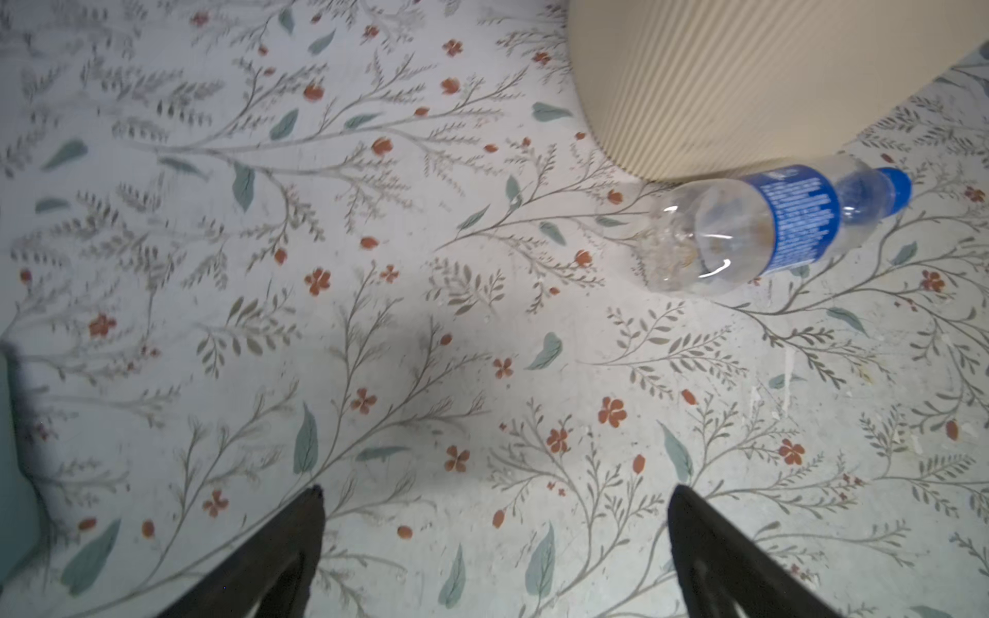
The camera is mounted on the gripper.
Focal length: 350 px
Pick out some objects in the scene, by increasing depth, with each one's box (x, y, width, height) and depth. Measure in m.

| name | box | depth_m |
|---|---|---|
| cream ribbed container | [568, 0, 421, 180] | 0.192 |
| clear plastic water bottle | [636, 154, 275, 142] | 0.195 |

